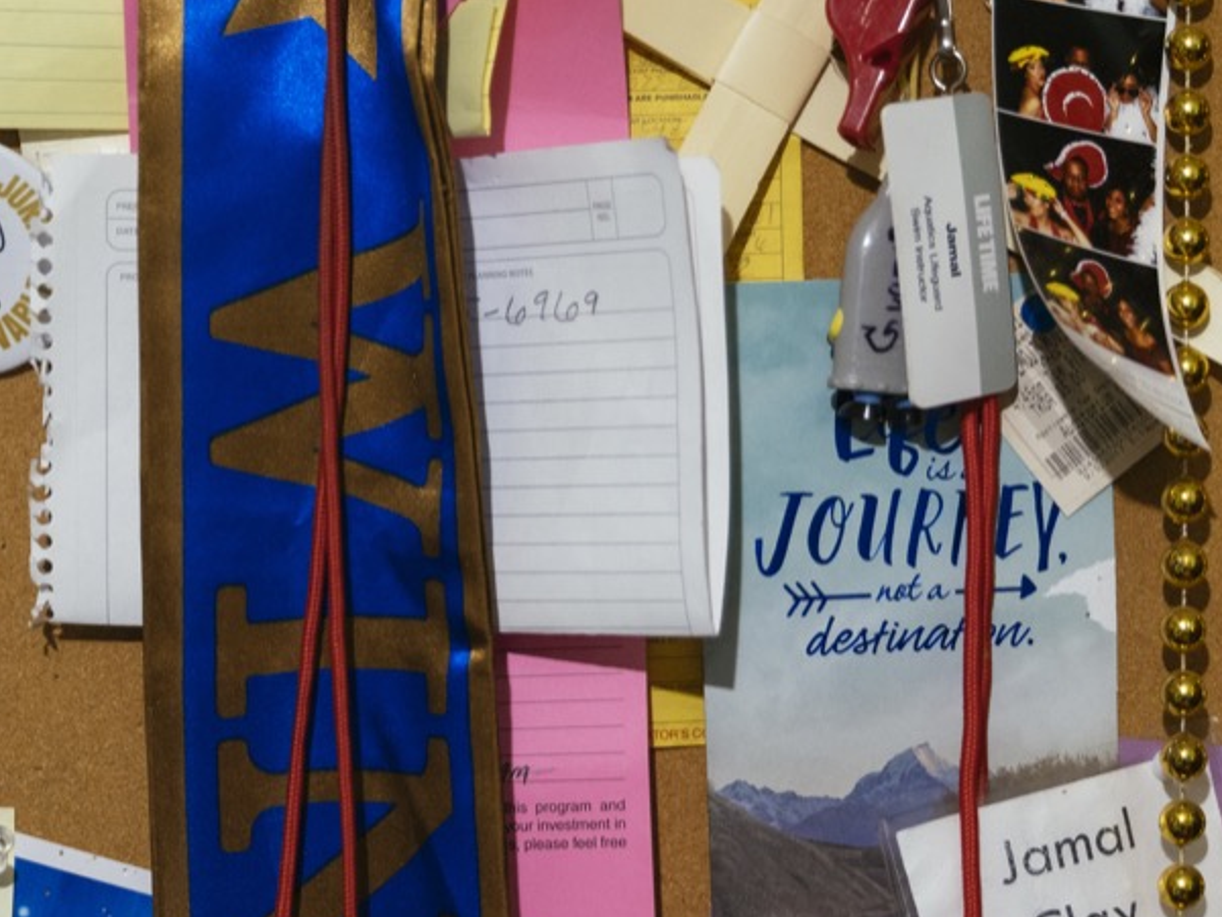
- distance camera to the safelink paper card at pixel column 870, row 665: 57.6cm
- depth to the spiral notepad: 56.5cm
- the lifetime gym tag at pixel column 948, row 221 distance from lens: 55.0cm
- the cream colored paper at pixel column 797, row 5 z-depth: 56.6cm
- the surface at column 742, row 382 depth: 57.1cm
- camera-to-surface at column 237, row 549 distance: 55.0cm
